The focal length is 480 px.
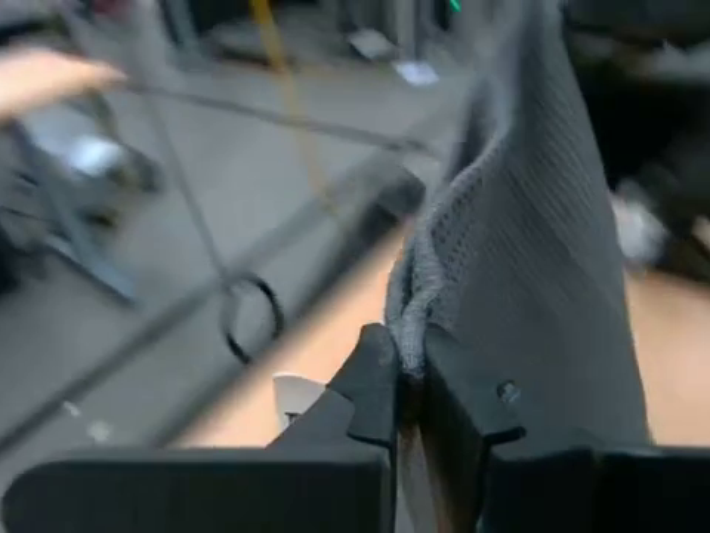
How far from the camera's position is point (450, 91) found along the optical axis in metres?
3.480

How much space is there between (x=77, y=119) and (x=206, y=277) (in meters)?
2.015

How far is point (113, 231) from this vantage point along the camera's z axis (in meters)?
2.459

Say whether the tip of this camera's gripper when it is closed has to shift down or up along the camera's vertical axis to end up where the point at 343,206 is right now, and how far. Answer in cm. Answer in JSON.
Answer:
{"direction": "up", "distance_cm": 32.4}

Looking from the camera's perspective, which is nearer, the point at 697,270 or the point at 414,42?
the point at 697,270

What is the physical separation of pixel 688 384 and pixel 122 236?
247.4 centimetres

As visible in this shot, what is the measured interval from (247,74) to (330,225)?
2704mm

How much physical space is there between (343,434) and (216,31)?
549.1 centimetres

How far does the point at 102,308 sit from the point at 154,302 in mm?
213

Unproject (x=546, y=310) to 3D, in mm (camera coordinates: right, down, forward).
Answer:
(63, 14, 157)

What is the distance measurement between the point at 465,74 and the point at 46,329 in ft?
10.669

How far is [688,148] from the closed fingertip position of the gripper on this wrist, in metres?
0.646

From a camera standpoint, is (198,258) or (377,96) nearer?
(198,258)

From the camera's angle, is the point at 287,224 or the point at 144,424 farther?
the point at 287,224

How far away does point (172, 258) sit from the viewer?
87.74 inches

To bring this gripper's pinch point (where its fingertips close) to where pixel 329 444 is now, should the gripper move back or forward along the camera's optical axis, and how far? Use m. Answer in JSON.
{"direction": "back", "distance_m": 0.052}

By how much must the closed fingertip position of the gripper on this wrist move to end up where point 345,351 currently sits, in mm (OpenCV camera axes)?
(-23, 85, 482)

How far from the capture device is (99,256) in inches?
81.50

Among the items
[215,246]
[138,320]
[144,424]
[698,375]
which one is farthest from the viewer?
[215,246]

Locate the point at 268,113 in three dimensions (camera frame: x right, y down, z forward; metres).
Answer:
(-0.638, -1.128, 3.541)

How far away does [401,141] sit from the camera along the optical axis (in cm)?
297.3

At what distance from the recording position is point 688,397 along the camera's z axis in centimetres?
49.2

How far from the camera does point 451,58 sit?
401.4 cm

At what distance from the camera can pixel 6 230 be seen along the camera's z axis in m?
2.192

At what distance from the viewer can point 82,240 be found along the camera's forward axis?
2013 millimetres

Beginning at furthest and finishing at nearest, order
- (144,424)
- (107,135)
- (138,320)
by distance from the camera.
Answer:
(107,135) → (138,320) → (144,424)

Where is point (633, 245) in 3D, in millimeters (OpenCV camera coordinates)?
(382, -29, 649)
